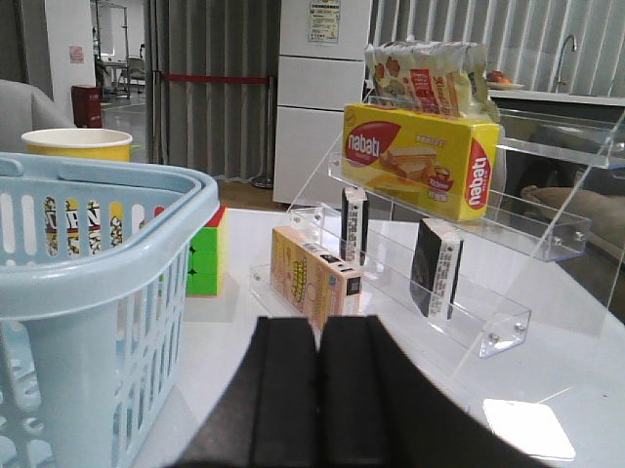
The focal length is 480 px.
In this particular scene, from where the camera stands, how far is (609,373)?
49.5 cm

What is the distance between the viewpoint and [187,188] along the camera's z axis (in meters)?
0.393

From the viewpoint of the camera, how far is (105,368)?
0.842 ft

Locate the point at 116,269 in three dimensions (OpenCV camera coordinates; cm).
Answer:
(-9.0, 2.2, 22.5)

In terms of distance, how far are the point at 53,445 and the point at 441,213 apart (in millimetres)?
363

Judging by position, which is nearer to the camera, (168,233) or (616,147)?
(168,233)

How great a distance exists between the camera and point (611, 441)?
0.401 metres

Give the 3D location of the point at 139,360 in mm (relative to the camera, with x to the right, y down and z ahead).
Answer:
(-108, 87, 307)

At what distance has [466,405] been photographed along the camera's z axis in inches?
17.05

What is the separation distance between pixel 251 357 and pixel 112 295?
0.153 metres

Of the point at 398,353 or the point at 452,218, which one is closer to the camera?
the point at 398,353

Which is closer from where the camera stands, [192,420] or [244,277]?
[192,420]

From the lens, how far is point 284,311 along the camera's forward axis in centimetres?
57.2

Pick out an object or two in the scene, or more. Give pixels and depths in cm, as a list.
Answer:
- small black tissue pack (437, 268): 40.8 cm

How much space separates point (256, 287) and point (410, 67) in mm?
320

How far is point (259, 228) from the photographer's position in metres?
0.844

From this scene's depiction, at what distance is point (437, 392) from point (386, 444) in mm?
13

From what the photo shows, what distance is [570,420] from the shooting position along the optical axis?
1.387 feet
